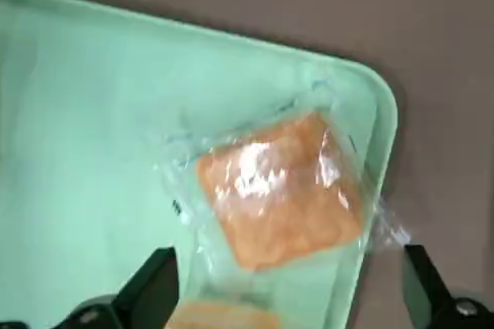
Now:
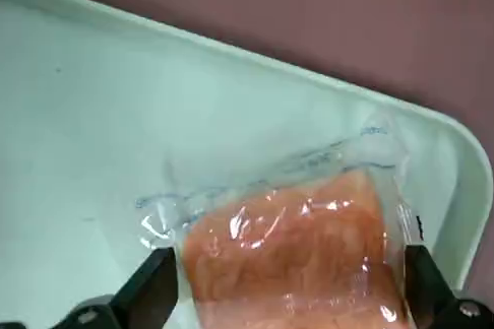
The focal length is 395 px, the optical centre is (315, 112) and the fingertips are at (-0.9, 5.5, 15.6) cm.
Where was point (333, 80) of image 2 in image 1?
[283, 47]
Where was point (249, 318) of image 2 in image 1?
[243, 204]
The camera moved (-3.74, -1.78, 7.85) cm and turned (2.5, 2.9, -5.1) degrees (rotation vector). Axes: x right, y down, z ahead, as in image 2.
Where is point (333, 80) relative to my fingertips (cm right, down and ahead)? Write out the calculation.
Same point in image 1: (283, 47)
Lens distortion: small
Corrected for the turn = (283, 47) rotated by (-2.5, -2.9, 5.1) degrees = (268, 61)
Shift in x = 268 - 333 = -65 px
Pixels from centre = 268 - 315 = -47 px
Depth = (focal length · move right - pixels from centre · move ahead) / shift = (395 · (-3.74) - (-47) · 7.85) / (-65) = (-1477.3 - (-368.95)) / (-65) = -1108.35 / (-65) = 17.1 cm
Right of the camera = (x - centre x) · depth / focal length = (333 - 315) · 17.1 / 395 = 0.8 cm
Down from the camera = (y - centre y) · depth / focal length = (80 - 112) · 17.1 / 395 = -1.4 cm
From the fingertips = (right, down, depth) - fingertips = (0.8, -1.4, 17.1) - (-0.9, 5.5, 15.6) = (1.7, -6.9, 1.5) cm
Between the fingers? no
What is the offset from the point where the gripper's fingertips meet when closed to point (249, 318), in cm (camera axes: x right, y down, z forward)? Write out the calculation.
Same point in image 1: (243, 204)
Lens distortion: small
Corrected for the turn = (243, 204) rotated by (-2.5, -2.9, 5.1) degrees = (212, 216)
Shift in y = 216 - 318 = -102 px
Pixels from centre = 216 - 112 = 104 px
Depth = (focal length · move down - pixels from centre · move ahead) / shift = (395 · (-1.78) - 104 · 7.85) / (-102) = (-703.1 - 816.4) / (-102) = -1519.5 / (-102) = 14.9 cm
Right of the camera = (x - centre x) · depth / focal length = (249 - 315) · 14.9 / 395 = -2.5 cm
Down from the camera = (y - centre y) · depth / focal length = (318 - 112) · 14.9 / 395 = 7.8 cm
From the fingertips = (right, down, depth) - fingertips = (-2.5, 7.8, 14.9) - (-0.9, 5.5, 15.6) = (-1.6, 2.3, -0.7) cm
Between the fingers? no
